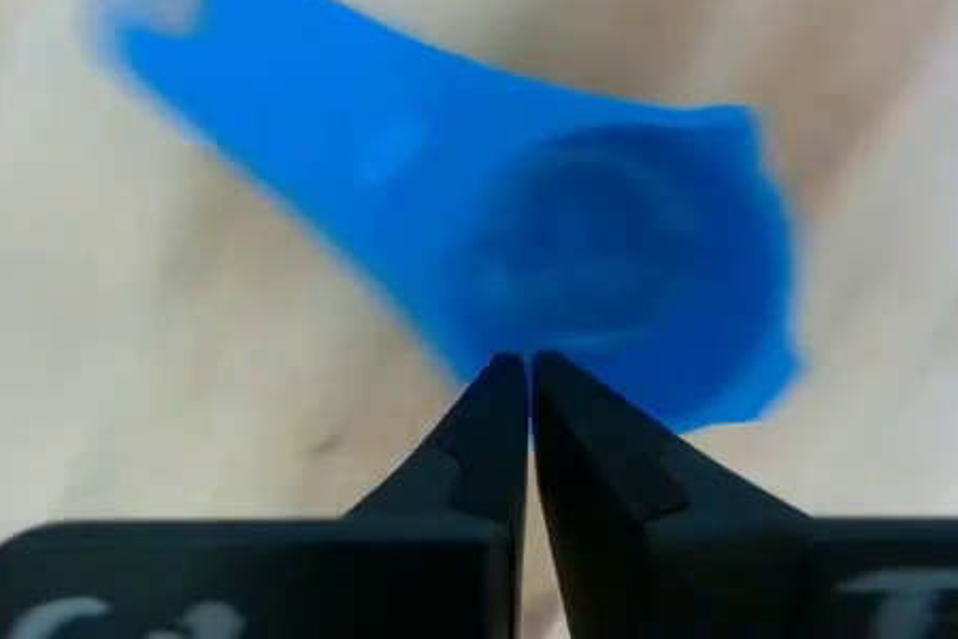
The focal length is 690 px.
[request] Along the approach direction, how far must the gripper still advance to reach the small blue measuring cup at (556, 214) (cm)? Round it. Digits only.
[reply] 4
